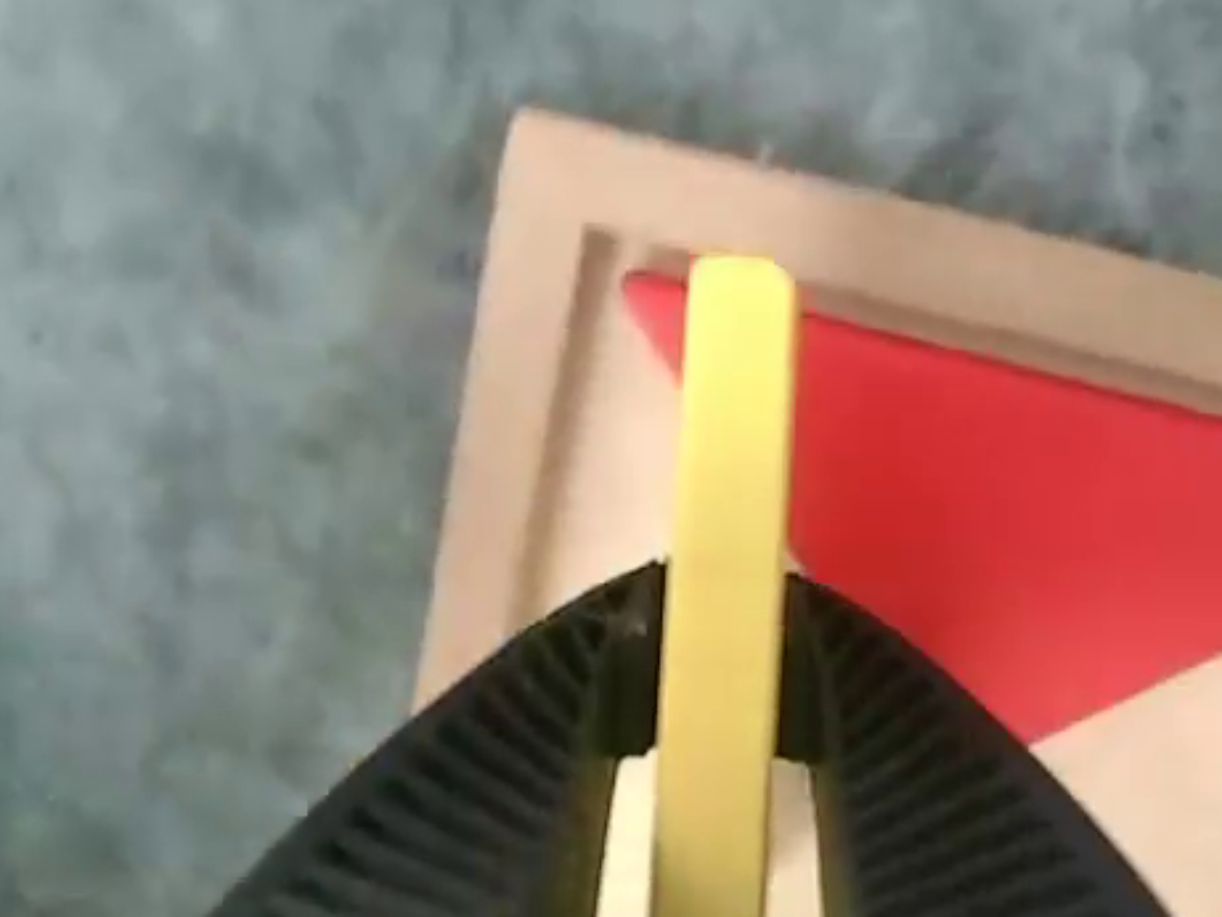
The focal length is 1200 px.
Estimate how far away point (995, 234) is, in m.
0.127
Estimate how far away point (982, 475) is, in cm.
13.3
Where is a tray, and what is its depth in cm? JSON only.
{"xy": [515, 361], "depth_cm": 13.3}
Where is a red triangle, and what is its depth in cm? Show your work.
Position in the image: (1066, 523)
Edge pixels: (1079, 718), (1160, 404)
Size in the image = sqrt((1160 - 1079)**2 + (718 - 404)**2) = 324 px
Physical size ~ 3.9 cm
Depth = focal length * physical size / size in the image = 1200 * 3.9 / 324 = 14.4 cm
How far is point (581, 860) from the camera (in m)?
0.098
